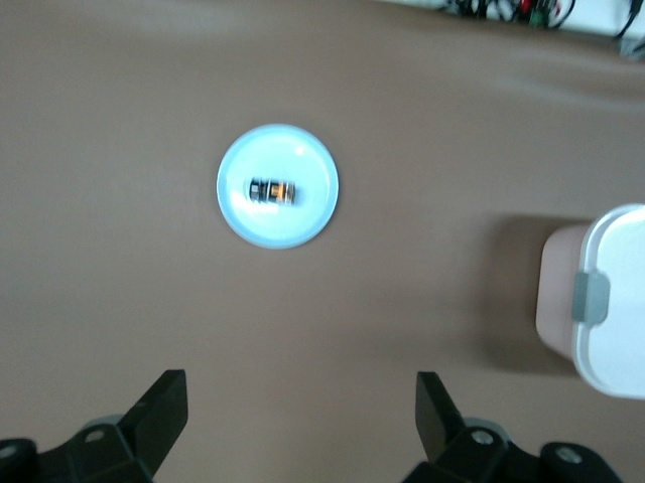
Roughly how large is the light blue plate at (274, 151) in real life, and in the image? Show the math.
Actual size: about 19.1 cm
Edges: (277, 124), (277, 248)
Apparent size = 248 - 124 = 124 px
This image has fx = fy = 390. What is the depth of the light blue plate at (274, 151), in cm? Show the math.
Depth = focal length * actual size / apparent size = 390 * 19.1 / 124 = 60.1 cm
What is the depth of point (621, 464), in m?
0.637
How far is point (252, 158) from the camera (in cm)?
60.8
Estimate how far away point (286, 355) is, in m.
0.621
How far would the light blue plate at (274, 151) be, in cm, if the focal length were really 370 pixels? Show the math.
Depth = focal length * actual size / apparent size = 370 * 19.1 / 124 = 57.0 cm
